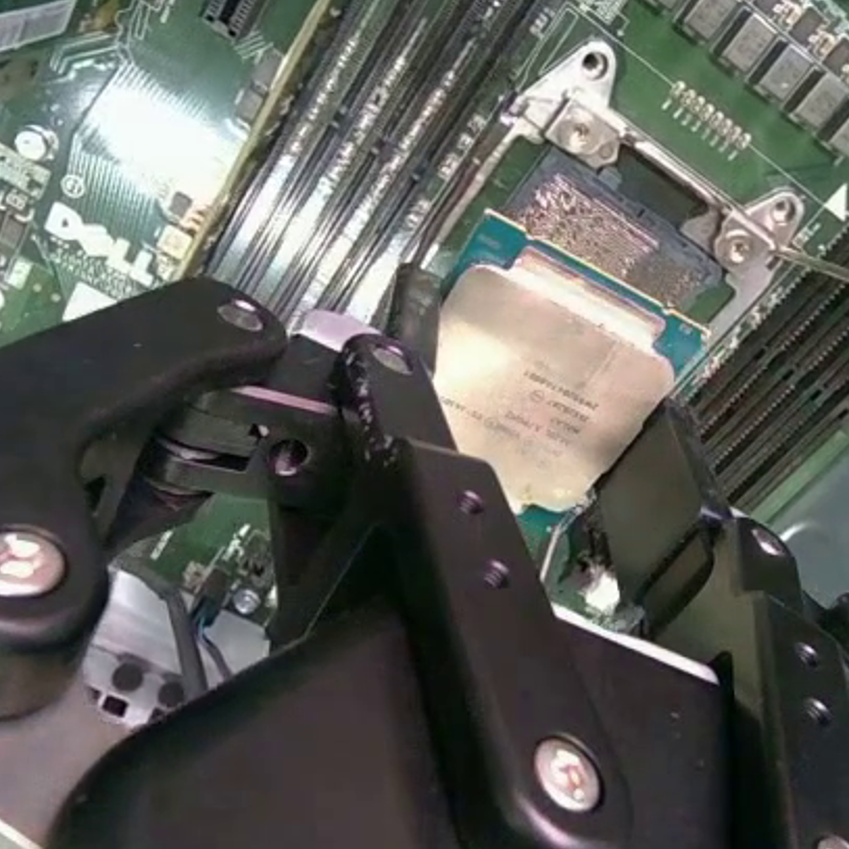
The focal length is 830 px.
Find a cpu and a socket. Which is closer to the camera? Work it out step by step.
Cpu: at (551, 384), depth ≈ 14.5 cm
Socket: at (622, 238), depth ≈ 19.2 cm
Compare the depths: 14.5 < 19.2
Closer: cpu
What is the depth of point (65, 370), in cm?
8.1
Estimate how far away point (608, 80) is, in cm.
17.9
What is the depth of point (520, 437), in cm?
14.9
